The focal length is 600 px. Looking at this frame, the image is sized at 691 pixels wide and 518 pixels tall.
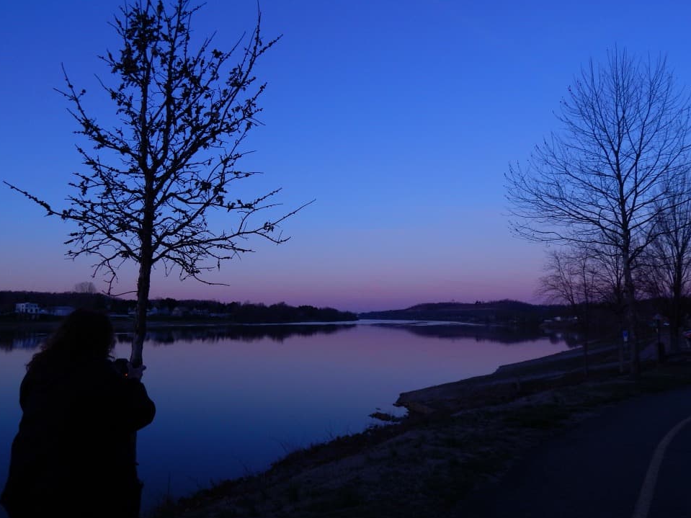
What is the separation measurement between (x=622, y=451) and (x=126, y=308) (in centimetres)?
725

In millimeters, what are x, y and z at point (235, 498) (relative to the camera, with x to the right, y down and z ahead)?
(-1546, 3364, 8465)

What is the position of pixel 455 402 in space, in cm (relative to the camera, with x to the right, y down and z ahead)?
(431, 560, 2356)

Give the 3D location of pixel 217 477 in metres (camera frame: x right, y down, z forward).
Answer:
(-2.94, 5.02, 13.90)

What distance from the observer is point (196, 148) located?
5782mm

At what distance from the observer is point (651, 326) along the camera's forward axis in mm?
44074

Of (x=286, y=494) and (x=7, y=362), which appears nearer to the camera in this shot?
(x=286, y=494)

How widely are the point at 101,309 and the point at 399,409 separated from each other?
64.9 ft

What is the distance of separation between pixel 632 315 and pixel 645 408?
22.1 ft

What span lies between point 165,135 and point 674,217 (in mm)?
21948

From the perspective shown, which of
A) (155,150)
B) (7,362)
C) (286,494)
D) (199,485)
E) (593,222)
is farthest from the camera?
(7,362)

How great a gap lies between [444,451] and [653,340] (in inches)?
1973

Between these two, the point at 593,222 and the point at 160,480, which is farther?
the point at 593,222

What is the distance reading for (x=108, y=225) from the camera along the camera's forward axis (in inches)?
229

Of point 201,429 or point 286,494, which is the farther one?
point 201,429

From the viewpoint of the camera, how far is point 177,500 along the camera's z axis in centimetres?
1119

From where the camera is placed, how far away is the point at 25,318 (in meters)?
61.0

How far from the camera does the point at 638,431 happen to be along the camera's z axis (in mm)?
10548

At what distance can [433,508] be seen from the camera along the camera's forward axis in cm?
615

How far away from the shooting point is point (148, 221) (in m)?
5.76

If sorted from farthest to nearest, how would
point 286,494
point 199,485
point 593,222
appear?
point 593,222 → point 199,485 → point 286,494

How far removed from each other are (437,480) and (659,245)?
27960mm

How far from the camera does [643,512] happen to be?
5867 millimetres
